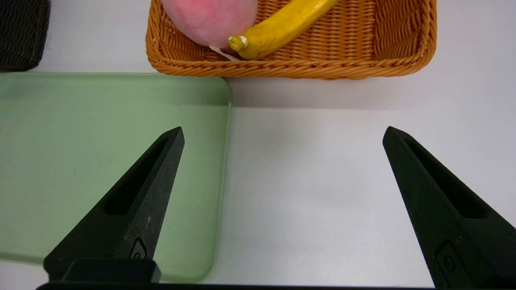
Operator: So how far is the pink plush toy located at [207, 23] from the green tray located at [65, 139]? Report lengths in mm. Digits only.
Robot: 278
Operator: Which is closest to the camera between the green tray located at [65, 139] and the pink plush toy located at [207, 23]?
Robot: pink plush toy
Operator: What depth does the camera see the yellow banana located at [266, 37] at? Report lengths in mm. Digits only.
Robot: 298
